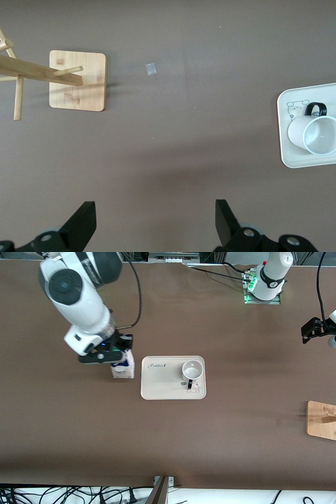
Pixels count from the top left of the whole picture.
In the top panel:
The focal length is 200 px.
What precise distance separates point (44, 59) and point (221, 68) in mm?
498

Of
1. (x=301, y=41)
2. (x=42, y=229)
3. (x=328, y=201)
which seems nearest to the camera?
(x=301, y=41)

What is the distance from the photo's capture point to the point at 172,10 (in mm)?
540

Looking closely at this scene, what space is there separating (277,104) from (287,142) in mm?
111

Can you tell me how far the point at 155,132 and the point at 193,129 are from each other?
0.110 meters

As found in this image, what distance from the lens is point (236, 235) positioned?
104 millimetres

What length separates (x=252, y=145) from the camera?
1.870 feet

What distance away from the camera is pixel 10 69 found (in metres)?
0.328

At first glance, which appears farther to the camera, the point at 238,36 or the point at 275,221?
the point at 275,221

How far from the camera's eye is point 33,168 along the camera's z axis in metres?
0.613

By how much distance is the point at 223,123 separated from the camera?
0.567 m

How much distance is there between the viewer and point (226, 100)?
0.560 metres

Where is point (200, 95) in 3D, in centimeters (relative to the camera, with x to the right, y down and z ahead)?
(8.6, -8.9, 56.2)

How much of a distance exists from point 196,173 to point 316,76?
418mm

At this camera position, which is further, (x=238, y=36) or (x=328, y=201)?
(x=328, y=201)

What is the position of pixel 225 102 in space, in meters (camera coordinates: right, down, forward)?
(0.152, -0.072, 0.561)

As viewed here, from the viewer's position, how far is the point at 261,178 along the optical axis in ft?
1.900
